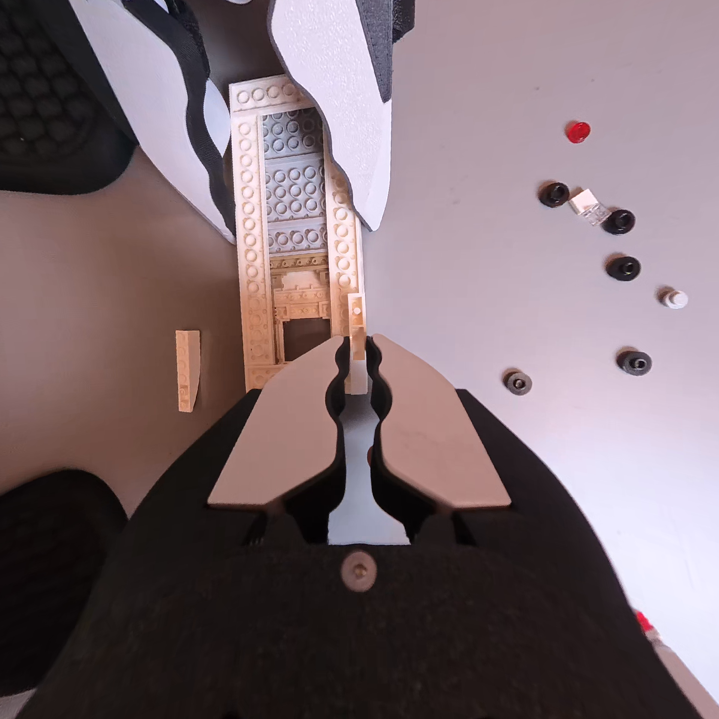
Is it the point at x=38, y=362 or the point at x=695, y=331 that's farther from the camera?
the point at x=38, y=362
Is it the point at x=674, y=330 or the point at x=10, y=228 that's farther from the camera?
the point at x=10, y=228
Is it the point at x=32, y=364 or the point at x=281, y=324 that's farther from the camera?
the point at x=32, y=364
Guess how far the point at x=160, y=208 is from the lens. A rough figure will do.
18cm
